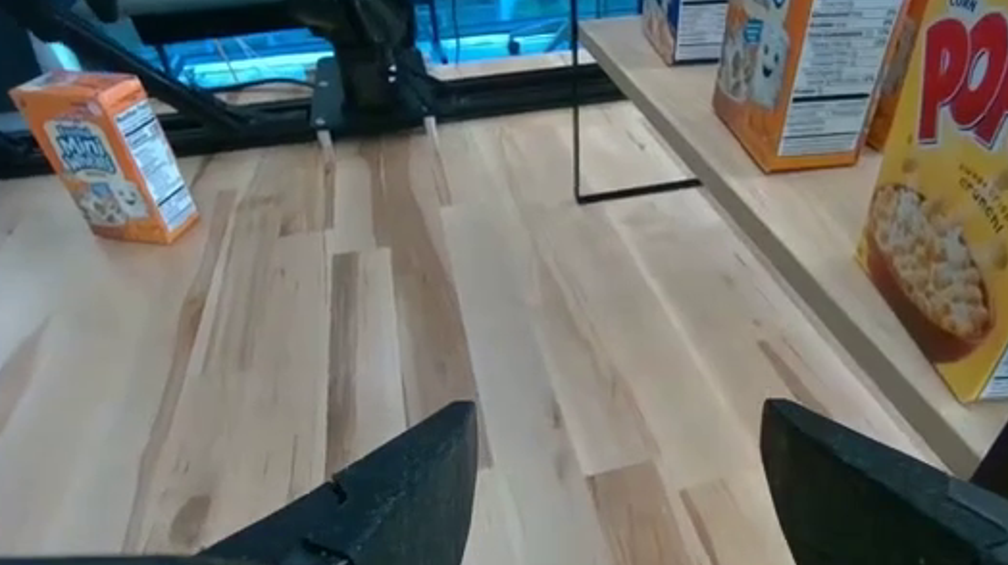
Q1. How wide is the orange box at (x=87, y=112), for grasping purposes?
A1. 8.7 centimetres.

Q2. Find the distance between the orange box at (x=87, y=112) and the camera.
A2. 43.3 centimetres.

